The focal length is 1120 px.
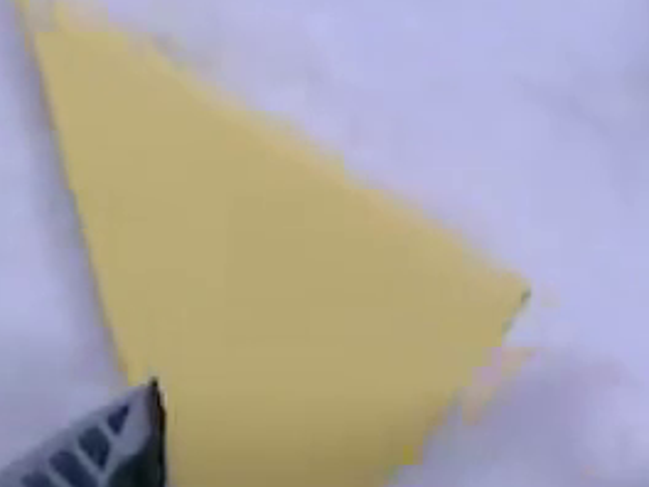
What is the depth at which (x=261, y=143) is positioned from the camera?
133 millimetres

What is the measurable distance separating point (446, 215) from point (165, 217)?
1.33 inches

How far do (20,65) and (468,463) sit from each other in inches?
2.93

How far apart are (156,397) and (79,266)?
0.022 m

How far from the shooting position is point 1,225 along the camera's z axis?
0.438 ft

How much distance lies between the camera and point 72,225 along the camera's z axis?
13.4cm

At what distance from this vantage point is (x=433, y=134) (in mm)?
134

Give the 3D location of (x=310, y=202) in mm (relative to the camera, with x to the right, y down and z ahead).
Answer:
(-2, -5, 136)

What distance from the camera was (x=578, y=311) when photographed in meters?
0.141

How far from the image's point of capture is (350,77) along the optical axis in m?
0.131

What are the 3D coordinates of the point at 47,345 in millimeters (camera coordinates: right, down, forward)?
(-34, 13, 137)

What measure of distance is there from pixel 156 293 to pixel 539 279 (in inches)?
1.84

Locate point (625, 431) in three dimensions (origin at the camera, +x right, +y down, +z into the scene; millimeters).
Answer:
(37, 23, 145)

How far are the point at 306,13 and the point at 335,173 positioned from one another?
0.019m

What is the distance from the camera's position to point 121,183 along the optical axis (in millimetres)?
132

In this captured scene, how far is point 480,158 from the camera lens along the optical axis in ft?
0.444

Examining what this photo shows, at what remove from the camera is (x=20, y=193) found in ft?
0.435
